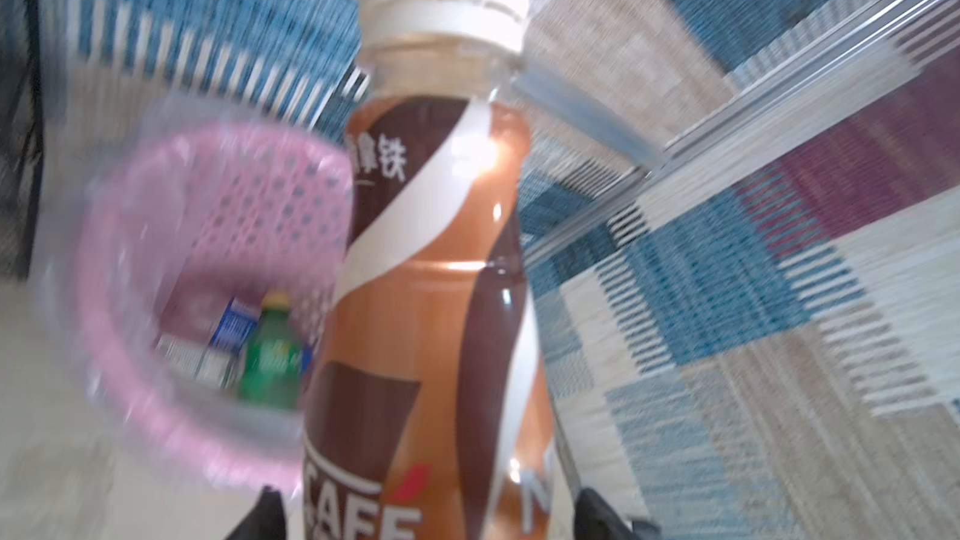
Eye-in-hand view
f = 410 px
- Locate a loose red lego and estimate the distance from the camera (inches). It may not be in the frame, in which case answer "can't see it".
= can't see it
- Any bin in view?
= Yes.
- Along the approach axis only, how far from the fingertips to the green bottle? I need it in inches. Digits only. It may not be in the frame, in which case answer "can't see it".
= 11.2
